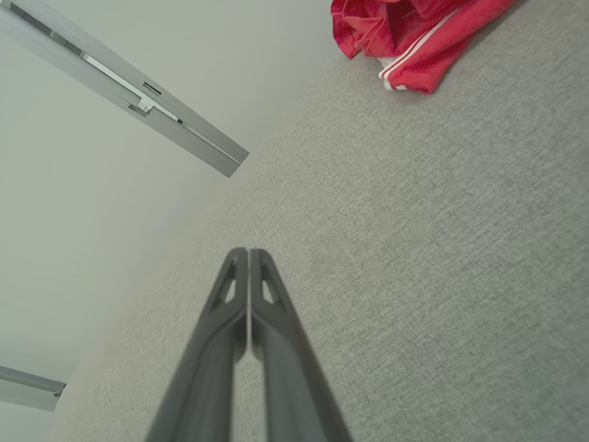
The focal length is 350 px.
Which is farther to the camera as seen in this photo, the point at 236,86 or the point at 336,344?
the point at 236,86

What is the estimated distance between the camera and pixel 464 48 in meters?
0.24

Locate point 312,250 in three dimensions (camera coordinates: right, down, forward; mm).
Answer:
(12, 21, 248)

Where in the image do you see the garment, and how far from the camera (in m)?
(413, 18), 0.258 m

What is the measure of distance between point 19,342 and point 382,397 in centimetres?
116.6

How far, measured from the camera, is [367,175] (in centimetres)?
24.8

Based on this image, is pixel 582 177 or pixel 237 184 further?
pixel 237 184

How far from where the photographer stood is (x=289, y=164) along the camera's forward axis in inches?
13.13

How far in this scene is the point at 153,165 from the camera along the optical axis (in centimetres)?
72.0

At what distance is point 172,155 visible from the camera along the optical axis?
0.72 metres

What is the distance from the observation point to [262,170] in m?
0.38

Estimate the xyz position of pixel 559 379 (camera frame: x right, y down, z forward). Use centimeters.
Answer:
(9.4, 5.6, 13.6)

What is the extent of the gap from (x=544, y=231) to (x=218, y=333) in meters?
0.15

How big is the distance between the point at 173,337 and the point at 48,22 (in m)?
0.58

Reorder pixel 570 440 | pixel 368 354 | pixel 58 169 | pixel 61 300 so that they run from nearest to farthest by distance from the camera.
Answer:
pixel 570 440 → pixel 368 354 → pixel 58 169 → pixel 61 300

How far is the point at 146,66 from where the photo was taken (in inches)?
24.11

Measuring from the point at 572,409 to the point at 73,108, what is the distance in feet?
2.50

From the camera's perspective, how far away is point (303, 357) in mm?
68
